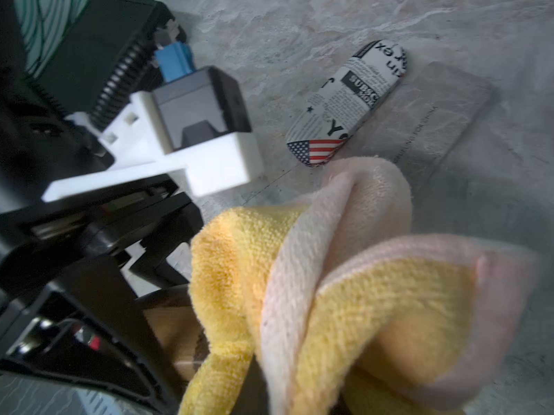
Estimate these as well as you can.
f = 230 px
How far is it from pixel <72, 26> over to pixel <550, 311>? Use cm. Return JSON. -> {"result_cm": 77.6}
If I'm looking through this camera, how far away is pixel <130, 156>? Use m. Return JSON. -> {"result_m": 0.104}
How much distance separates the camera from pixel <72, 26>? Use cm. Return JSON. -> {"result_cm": 45.0}
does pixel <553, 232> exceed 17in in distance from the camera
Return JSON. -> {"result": false}
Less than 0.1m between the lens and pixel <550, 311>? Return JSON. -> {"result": false}
